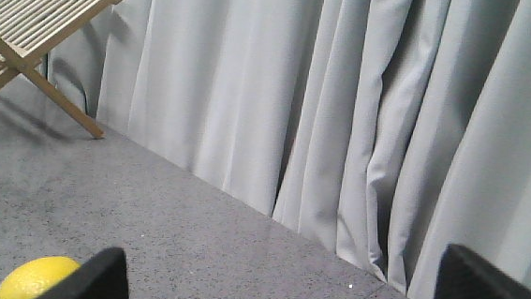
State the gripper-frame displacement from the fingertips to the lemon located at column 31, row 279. 18.8 centimeters left; 13.5 centimeters down; 19.0 centimeters forward
